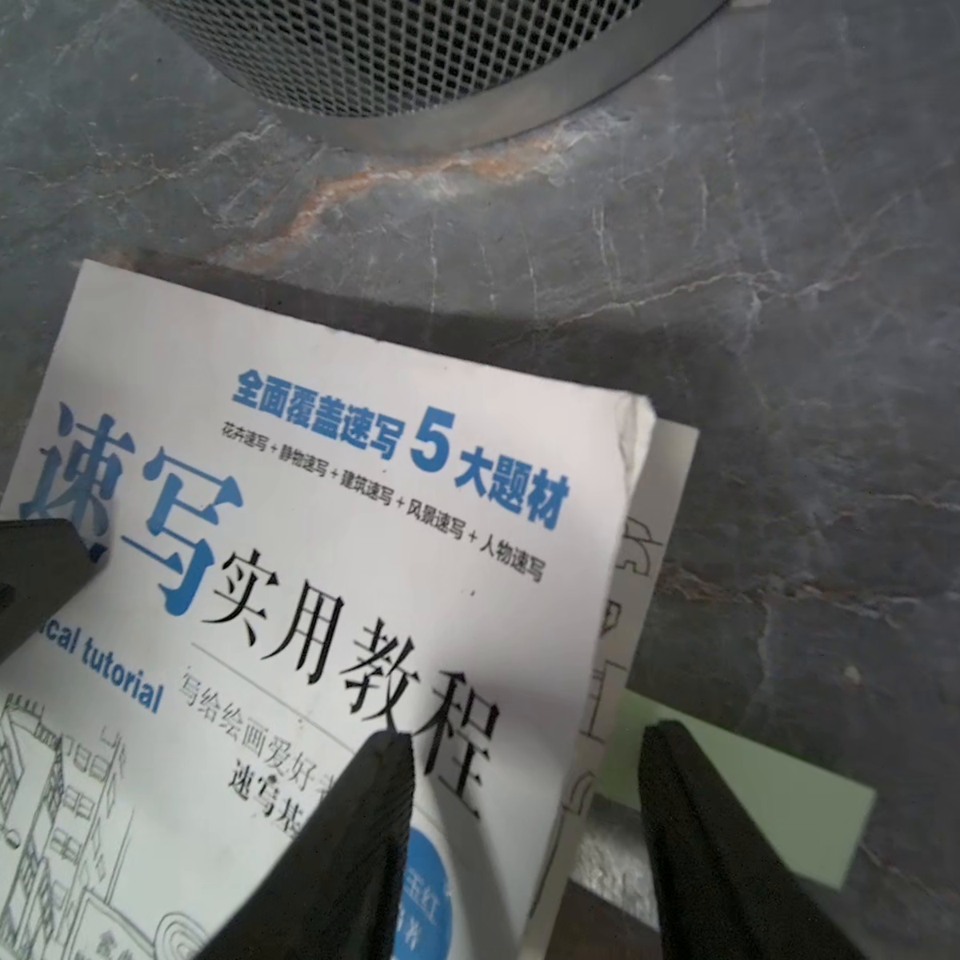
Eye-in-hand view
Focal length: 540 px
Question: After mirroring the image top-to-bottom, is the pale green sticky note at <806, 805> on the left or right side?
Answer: right

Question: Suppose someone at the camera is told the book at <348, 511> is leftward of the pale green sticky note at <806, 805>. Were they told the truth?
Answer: yes

